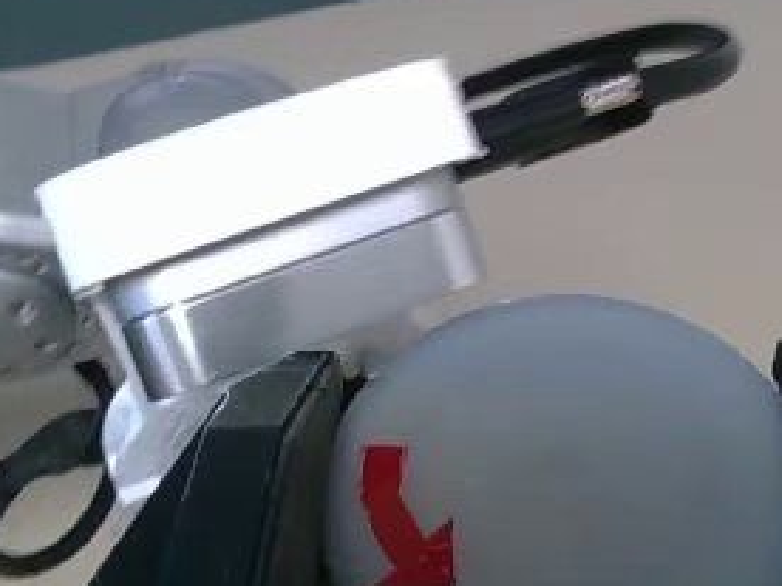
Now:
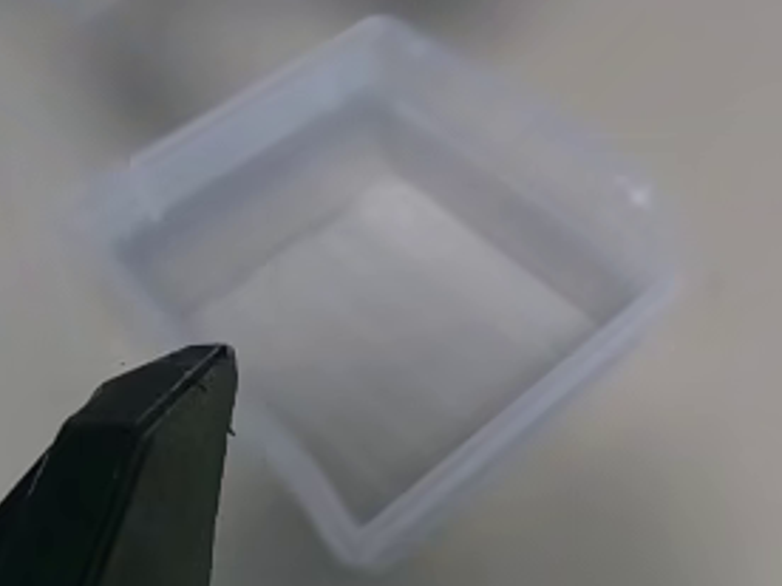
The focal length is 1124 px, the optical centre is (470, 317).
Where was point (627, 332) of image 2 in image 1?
out of view
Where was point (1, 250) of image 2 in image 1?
out of view
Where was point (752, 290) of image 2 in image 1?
out of view
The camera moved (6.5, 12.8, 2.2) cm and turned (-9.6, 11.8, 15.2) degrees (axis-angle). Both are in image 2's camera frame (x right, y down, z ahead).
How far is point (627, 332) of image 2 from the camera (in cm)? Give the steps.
Same point in image 1: out of view, so can't triangulate
Depth ≈ 28.6 cm
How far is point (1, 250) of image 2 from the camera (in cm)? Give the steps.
Same point in image 1: out of view, so can't triangulate
Depth ≈ 33.0 cm
